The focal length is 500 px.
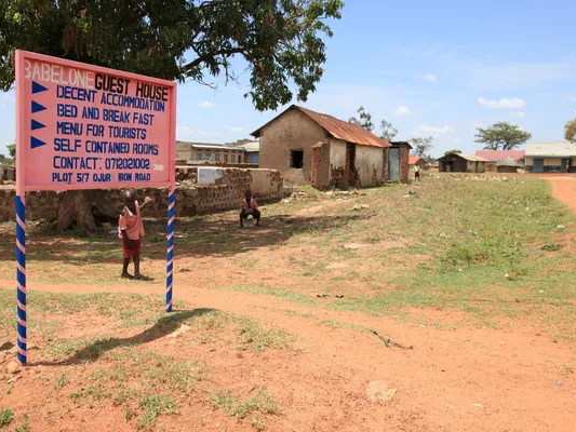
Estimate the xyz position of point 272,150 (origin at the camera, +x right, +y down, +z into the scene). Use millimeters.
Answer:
(-848, -3651, 27818)

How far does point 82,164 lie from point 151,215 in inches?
480

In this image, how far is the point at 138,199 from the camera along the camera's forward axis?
53.4 ft

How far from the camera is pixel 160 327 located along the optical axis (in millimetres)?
5100

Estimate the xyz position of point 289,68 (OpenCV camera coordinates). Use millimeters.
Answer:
(32, -4618, 15604)

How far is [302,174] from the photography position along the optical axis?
87.8ft

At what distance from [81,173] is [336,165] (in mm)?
23215

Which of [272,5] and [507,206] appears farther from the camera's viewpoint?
[507,206]

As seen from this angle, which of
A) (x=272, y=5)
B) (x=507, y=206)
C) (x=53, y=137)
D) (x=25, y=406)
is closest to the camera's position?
(x=25, y=406)

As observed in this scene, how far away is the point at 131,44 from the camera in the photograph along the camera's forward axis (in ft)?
43.6

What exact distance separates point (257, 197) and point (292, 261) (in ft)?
36.9

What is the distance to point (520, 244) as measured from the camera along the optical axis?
475 inches

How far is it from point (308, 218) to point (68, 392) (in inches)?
520

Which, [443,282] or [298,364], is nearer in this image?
[298,364]

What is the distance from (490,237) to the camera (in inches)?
517

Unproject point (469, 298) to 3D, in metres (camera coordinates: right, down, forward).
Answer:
(2.81, 1.28, 7.77)

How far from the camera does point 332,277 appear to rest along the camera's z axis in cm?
927

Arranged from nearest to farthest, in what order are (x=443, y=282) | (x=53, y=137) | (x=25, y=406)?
1. (x=25, y=406)
2. (x=53, y=137)
3. (x=443, y=282)

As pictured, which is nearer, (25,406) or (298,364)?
(25,406)

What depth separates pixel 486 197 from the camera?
24.3 m

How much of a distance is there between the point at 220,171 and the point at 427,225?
26.9 feet

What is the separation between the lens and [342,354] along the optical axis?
470 cm

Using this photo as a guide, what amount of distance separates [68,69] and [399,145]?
3328 cm
